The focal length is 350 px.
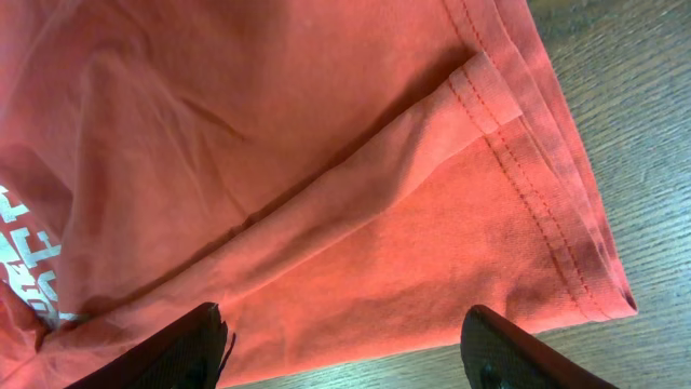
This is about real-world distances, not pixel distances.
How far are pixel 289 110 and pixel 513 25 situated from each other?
0.324 ft

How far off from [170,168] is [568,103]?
0.202m

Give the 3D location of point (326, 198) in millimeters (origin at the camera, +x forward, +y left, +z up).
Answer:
(171, 8, -3)

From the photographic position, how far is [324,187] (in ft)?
0.558

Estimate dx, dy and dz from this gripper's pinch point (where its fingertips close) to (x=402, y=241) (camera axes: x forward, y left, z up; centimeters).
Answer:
(6.8, -2.8, 1.2)

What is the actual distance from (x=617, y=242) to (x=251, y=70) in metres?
0.173

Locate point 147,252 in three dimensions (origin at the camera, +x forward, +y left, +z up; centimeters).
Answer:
(23.5, 13.1, -4.0)

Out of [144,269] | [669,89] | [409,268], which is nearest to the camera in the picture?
[669,89]

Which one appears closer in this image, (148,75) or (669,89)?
(669,89)

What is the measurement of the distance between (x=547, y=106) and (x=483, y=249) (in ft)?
0.203

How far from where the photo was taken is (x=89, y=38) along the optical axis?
0.204 metres

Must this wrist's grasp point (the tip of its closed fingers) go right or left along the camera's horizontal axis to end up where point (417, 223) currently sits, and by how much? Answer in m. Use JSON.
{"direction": "right", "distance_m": 0.034}

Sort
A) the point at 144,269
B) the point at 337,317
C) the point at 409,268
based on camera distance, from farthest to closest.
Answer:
the point at 144,269 → the point at 337,317 → the point at 409,268

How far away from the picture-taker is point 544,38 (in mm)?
124

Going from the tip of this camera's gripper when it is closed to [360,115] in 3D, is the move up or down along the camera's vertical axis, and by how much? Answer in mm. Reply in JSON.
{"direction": "up", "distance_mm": 69}

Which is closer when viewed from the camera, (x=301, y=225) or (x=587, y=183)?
(x=587, y=183)

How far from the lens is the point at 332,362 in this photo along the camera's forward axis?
0.646 feet

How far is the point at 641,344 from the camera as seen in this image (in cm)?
13.9

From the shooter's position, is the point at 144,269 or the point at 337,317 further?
the point at 144,269

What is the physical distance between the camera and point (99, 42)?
0.661ft

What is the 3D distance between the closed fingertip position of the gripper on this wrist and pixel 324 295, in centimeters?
9.5

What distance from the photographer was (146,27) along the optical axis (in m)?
0.186

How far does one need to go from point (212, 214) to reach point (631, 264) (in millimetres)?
200

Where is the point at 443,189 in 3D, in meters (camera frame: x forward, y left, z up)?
(0.150, -0.043, 0.001)

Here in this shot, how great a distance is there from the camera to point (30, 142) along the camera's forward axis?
25.2cm

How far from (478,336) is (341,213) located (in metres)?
0.095

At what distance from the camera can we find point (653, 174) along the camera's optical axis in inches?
4.83
